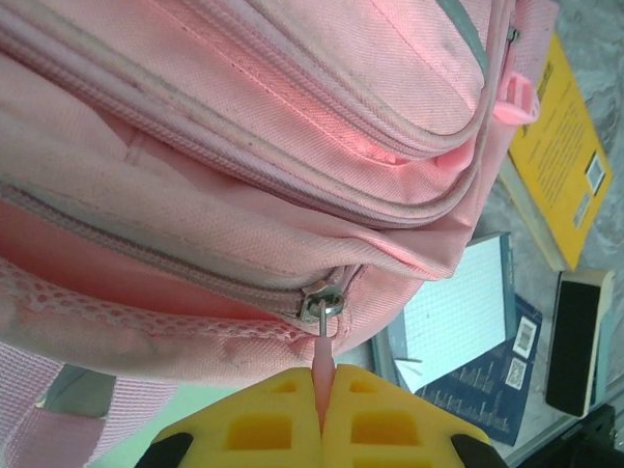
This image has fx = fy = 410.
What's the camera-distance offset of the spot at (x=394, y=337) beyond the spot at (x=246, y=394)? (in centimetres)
18.7 centimeters
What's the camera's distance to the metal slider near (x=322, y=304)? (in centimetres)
10.9 centimeters
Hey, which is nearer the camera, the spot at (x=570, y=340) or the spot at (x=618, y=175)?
the spot at (x=570, y=340)
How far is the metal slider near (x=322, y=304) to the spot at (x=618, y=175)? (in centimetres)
53.0 centimeters
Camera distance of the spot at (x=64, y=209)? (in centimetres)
9.0 centimeters
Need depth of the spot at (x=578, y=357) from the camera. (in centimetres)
40.2 centimeters
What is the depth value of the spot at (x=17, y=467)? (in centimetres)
11.5 centimeters
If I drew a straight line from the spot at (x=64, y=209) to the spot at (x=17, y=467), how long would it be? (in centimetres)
8.3 centimeters
